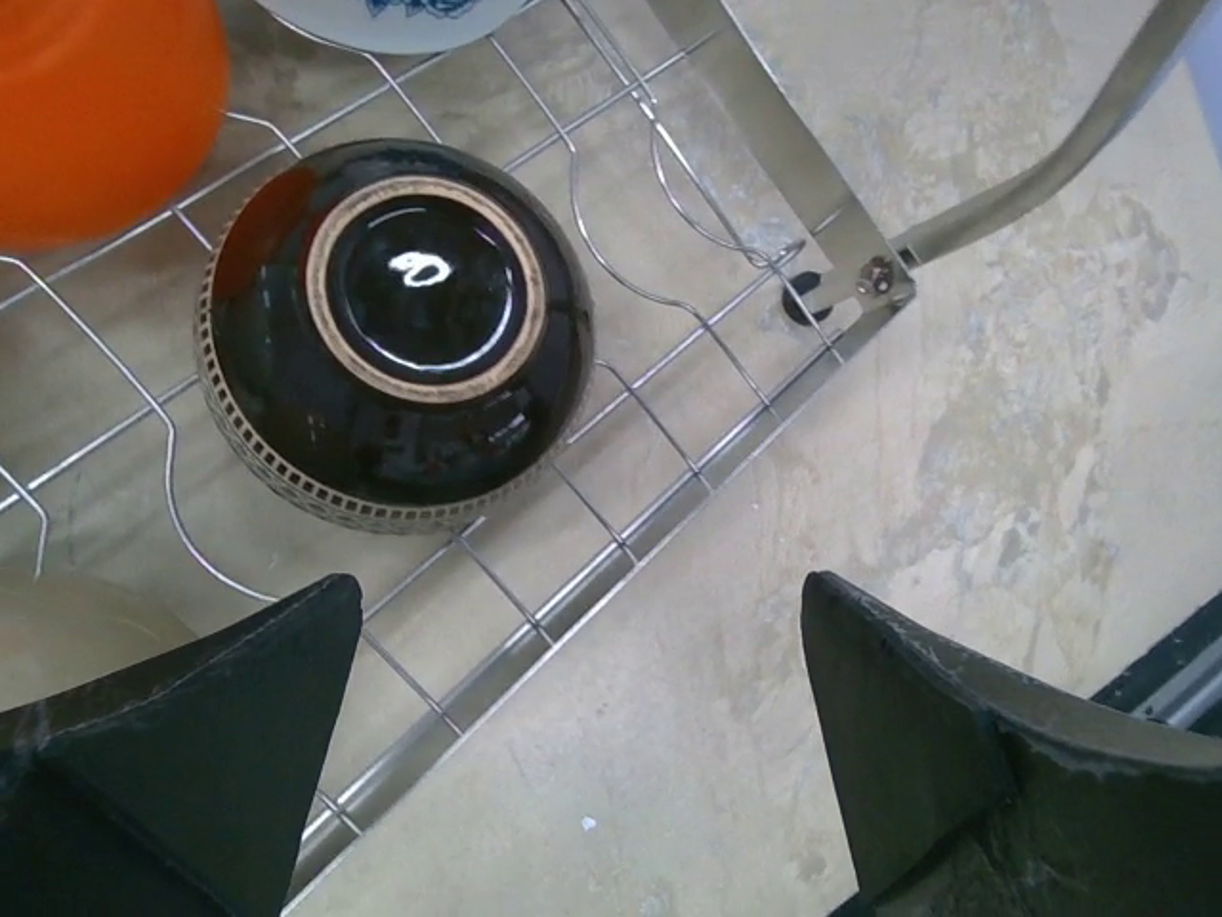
What's the 3D distance the black bowl near (396, 329) to the white bowl near (363, 33)? Roughly is fine. Spell it out. Eleven centimetres
What's nearer the camera in this picture, the black bowl near (396, 329) or the white bowl near (363, 33)? The black bowl
What does the black bowl near (396, 329) measure across? Roughly is fine. Spell it out. Nine centimetres
